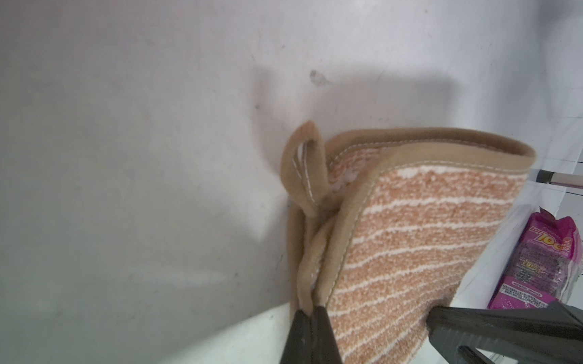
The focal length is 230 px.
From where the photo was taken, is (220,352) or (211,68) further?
(220,352)

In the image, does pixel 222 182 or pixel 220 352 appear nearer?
pixel 222 182

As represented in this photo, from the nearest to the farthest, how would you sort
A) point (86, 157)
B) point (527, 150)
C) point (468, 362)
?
1. point (86, 157)
2. point (527, 150)
3. point (468, 362)

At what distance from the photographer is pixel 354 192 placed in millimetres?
79

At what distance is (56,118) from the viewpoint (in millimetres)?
48

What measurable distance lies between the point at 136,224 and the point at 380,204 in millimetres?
78

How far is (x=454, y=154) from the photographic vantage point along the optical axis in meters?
0.085

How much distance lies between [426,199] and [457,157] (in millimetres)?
18

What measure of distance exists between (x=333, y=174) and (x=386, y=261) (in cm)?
4.4

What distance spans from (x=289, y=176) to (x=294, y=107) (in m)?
0.022

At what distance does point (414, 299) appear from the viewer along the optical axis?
12.5 centimetres

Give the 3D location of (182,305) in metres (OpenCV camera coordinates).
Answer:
(-0.037, 0.039, 0.077)

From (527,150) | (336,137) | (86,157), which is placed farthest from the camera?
(527,150)

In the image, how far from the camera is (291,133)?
0.258ft

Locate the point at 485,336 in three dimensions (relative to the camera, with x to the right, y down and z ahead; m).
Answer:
(0.113, 0.085, 0.129)

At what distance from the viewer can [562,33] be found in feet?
0.648

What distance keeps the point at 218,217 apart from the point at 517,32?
21.4cm

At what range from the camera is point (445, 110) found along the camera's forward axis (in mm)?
123

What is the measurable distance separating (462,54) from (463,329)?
0.490ft

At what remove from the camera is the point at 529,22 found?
0.154 m

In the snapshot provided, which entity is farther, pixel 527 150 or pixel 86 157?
pixel 527 150

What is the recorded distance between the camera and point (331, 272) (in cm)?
8.3

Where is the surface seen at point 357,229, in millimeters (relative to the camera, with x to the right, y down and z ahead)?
(24, 16, 83)
